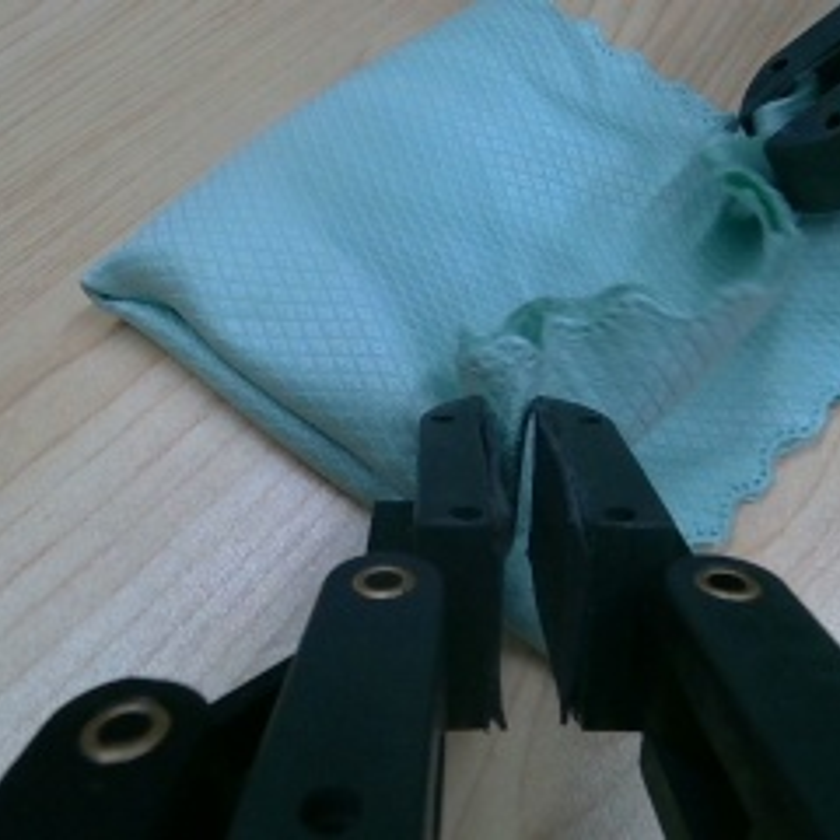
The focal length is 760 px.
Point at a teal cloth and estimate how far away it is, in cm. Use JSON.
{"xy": [502, 229], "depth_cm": 15.2}
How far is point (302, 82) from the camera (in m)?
0.186
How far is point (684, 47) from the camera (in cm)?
19.5
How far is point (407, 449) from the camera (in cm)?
11.4
